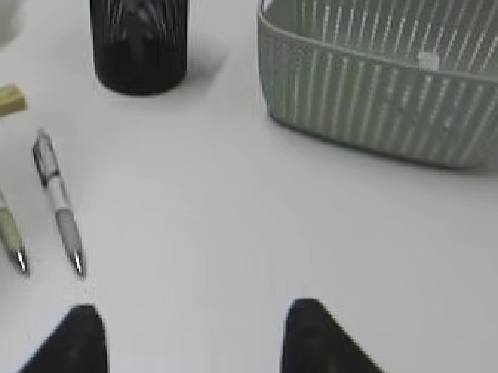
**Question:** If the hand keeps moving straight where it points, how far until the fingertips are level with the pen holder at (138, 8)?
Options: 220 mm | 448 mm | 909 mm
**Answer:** 448 mm

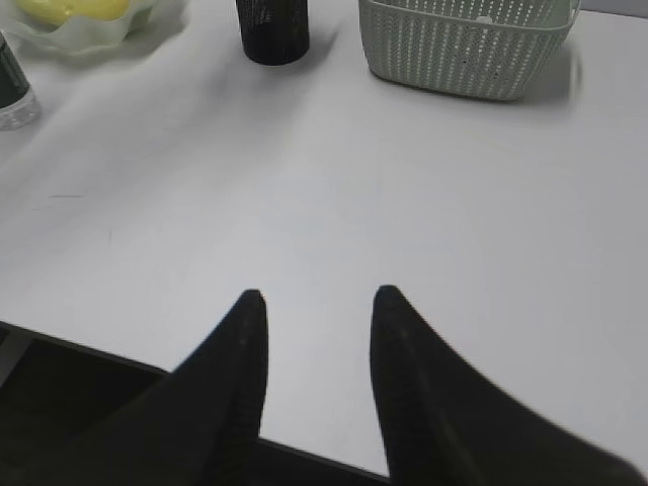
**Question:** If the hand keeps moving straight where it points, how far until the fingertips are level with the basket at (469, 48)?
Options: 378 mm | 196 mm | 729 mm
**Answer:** 378 mm

